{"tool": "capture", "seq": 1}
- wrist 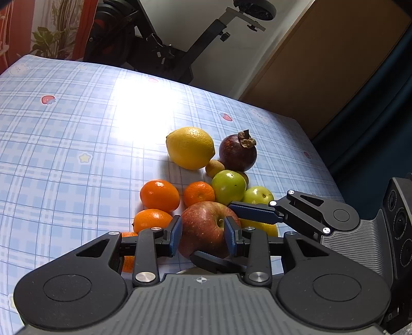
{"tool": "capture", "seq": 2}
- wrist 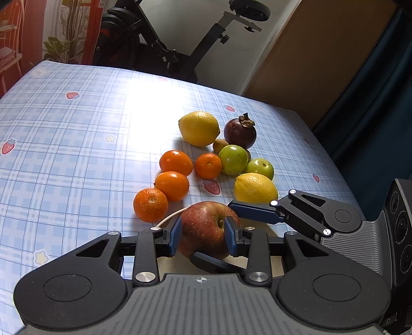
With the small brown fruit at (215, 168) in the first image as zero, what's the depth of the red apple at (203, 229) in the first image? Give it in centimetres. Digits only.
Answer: -12.6
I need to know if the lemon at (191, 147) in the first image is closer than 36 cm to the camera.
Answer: yes
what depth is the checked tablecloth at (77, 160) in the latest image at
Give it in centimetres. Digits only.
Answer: 21.2
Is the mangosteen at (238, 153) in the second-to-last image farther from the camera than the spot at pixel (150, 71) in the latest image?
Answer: no
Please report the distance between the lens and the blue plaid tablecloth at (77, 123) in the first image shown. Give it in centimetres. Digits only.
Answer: 22.2
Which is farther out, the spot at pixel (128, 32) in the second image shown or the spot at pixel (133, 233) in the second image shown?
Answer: spot at pixel (128, 32) in the second image shown
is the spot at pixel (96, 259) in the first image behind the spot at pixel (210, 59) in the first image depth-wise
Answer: no
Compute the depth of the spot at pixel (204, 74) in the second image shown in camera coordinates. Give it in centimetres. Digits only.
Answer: 122.8
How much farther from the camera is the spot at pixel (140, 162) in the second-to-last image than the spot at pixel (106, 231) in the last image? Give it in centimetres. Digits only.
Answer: 5.8
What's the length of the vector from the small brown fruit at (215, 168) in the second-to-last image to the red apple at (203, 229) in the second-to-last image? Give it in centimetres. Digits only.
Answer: 13.7
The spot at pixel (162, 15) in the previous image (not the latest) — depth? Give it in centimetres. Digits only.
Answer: 87.2
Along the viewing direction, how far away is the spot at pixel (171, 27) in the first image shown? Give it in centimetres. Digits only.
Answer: 93.7
